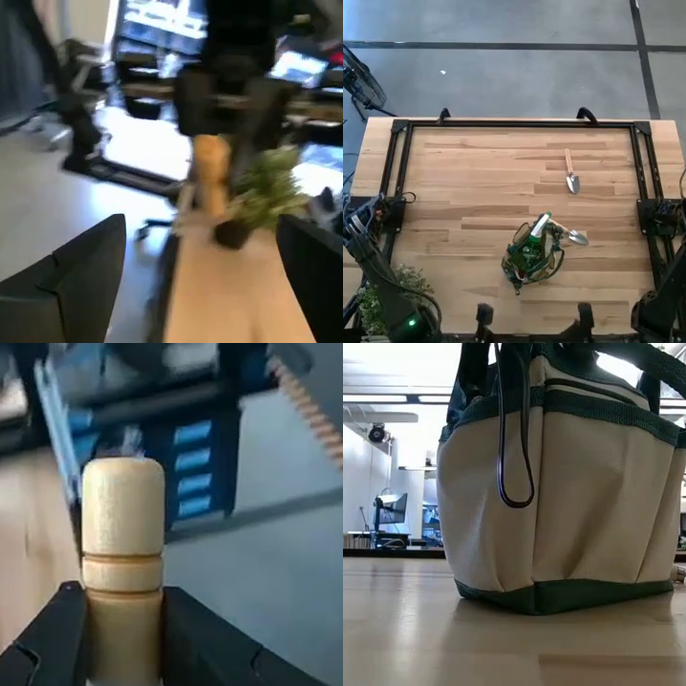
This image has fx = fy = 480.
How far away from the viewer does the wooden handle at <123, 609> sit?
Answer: 9.7cm
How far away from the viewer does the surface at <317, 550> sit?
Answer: 154.1cm
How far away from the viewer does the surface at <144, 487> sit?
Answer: 10.0cm
